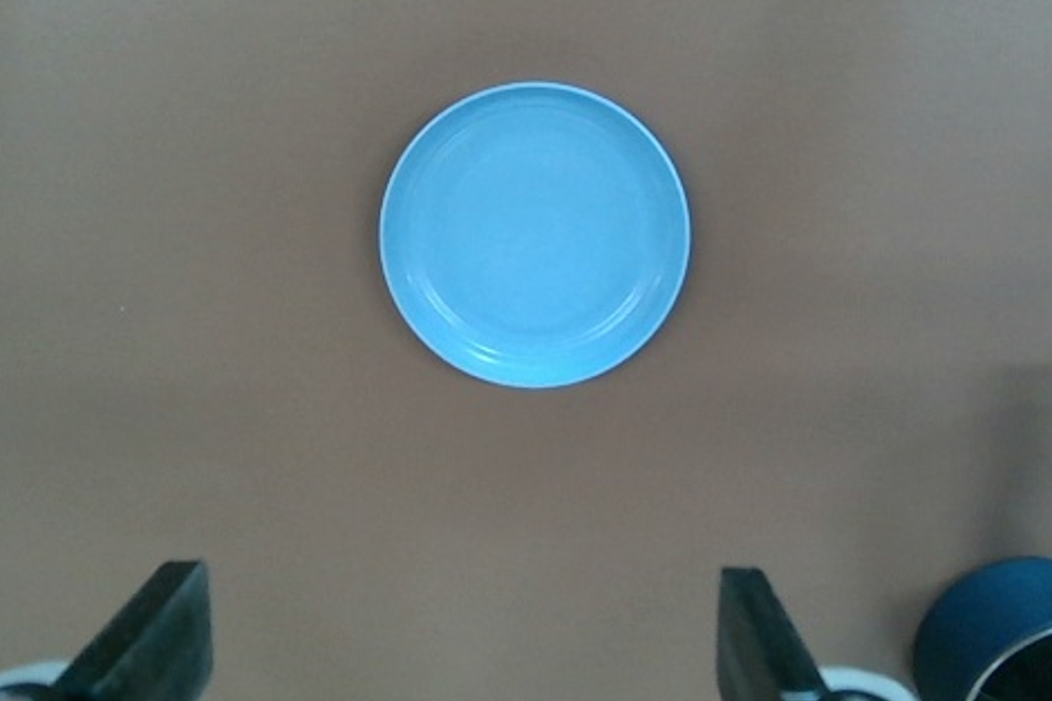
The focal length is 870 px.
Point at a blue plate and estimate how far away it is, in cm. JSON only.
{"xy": [536, 207], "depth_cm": 56.9}
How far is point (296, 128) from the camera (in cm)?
56.2
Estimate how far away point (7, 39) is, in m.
0.55
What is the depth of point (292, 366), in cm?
59.7
